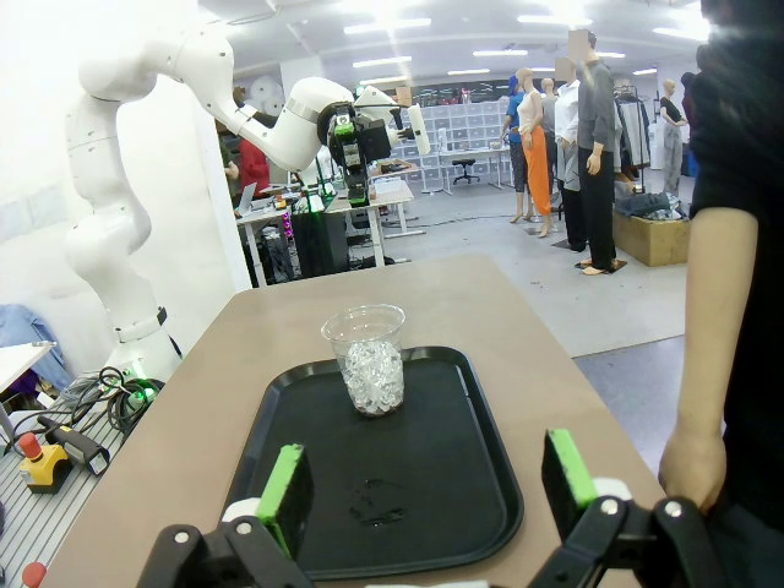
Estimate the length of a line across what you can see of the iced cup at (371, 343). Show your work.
Real size ~ 11.2 cm
Opposite edges: (356, 308), (398, 404)
Size in the image = sqrt((398 - 356)**2 + (404 - 308)**2) = 105 px
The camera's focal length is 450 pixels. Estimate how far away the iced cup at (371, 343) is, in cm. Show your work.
Depth = focal length * real size / size in the image = 450 * 11.2 / 105 = 48.0 cm
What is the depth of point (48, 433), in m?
0.675
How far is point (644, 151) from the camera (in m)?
4.176
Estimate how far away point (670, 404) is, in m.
1.717
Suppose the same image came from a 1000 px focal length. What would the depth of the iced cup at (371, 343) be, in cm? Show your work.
Depth = focal length * real size / size in the image = 1000 * 11.2 / 105 = 106.7 cm
